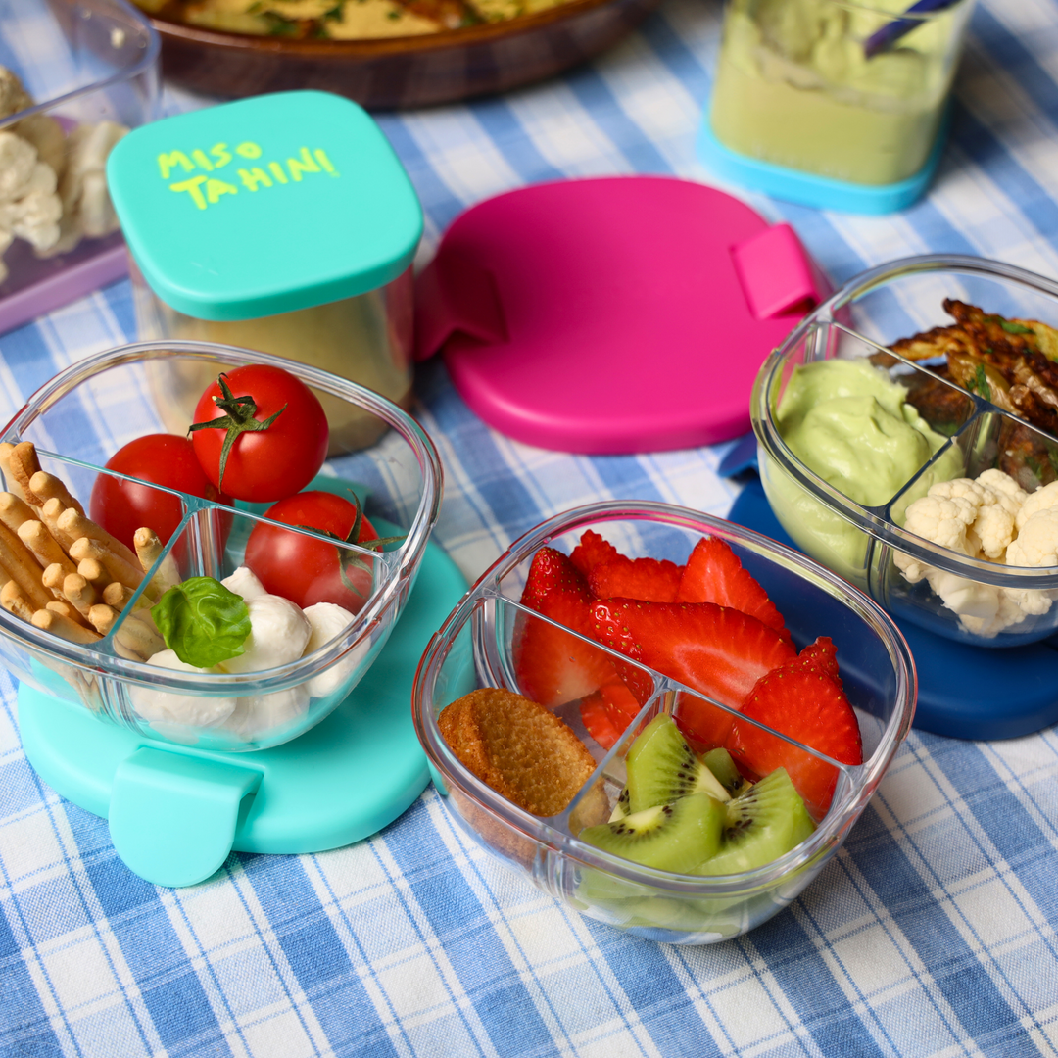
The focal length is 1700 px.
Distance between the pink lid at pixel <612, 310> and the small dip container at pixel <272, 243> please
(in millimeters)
127 millimeters
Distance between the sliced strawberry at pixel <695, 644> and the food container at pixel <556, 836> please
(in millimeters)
65 millimeters
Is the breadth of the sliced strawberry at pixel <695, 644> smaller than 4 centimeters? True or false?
true
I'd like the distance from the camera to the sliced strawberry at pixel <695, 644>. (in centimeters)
41.8 centimeters
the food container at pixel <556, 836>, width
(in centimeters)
11.7 centimeters
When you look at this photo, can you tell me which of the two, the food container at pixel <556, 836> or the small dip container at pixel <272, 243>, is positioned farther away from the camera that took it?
the small dip container
